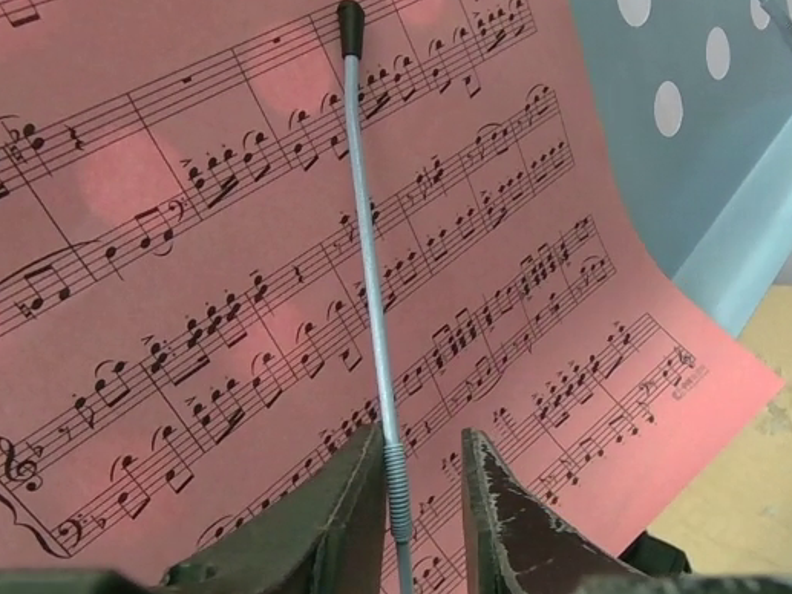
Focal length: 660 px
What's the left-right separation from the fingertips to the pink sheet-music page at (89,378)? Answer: left: 0.067 m
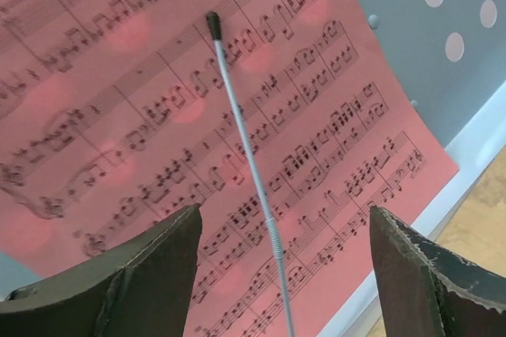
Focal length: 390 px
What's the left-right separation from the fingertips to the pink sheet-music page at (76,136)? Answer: left: 0.092 m
